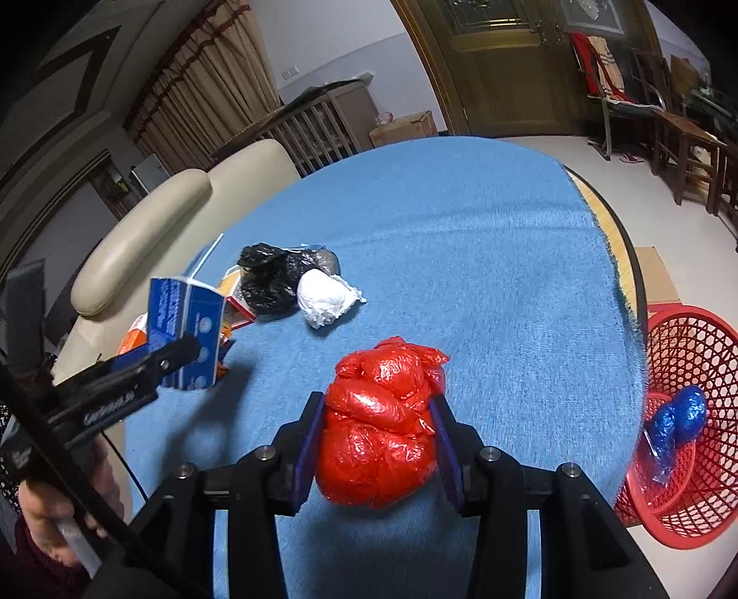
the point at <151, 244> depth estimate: 0.526m
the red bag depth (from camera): 0.108m
